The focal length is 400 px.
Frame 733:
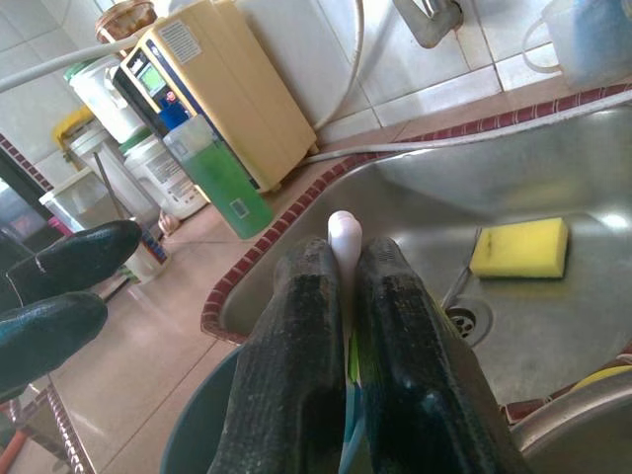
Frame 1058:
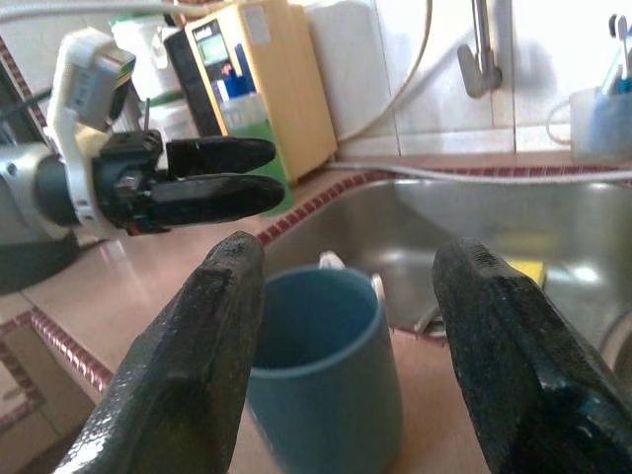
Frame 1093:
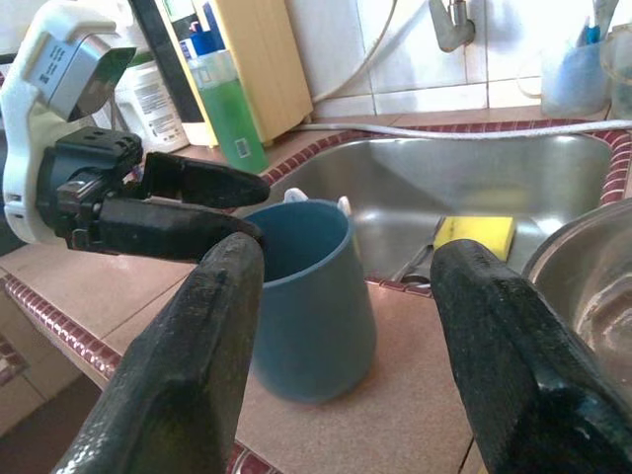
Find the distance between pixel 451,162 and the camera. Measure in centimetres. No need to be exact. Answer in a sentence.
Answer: In camera coordinates, pixel 451,162 has a depth of 55 cm.
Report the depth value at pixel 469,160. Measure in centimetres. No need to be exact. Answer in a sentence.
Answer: Seen from the camera, pixel 469,160 lies at a depth of 53 cm.
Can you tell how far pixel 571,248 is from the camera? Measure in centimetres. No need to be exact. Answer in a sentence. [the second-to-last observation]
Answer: The scene depth at pixel 571,248 is 49 cm.
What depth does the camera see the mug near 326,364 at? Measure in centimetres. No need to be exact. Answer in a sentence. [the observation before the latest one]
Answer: The camera is separated from the mug near 326,364 by 16 cm.
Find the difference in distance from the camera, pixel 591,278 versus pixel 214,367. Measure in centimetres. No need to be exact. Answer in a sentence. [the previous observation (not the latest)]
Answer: Behind pixel 214,367, at a greater camera distance, sits pixel 591,278, by 42 cm.
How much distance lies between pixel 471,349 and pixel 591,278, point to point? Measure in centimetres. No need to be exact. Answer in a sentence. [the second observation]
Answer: Pixel 471,349 and pixel 591,278 are 50 cm apart.
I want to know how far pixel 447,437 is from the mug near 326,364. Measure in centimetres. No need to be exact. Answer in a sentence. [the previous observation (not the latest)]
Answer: Measured point to point, pixel 447,437 and the mug near 326,364 are 10 cm apart.
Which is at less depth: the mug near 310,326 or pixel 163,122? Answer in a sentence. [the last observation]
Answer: Of the mug near 310,326 and pixel 163,122, the one in front from the camera's view is the mug near 310,326.
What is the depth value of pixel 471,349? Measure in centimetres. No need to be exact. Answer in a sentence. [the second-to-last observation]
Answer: Pixel 471,349 appears at a camera distance of 8 cm.
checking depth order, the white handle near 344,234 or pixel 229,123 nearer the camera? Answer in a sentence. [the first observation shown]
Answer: Weighing the white handle near 344,234 against pixel 229,123 for camera distance, the nearer is the white handle near 344,234.
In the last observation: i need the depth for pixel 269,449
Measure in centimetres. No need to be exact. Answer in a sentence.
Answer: Pixel 269,449 lies at roughly 21 cm from the camera.
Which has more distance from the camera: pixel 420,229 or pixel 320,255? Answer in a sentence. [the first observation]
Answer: Measured from the camera, the farther of pixel 320,255 and pixel 420,229 is pixel 420,229.
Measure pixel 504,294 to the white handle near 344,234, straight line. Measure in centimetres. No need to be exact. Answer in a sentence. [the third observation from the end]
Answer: The direct distance between pixel 504,294 and the white handle near 344,234 works out to 41 cm.
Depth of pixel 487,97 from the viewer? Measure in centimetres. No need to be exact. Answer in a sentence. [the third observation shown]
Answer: The distance from the camera to pixel 487,97 comes out to 57 cm.
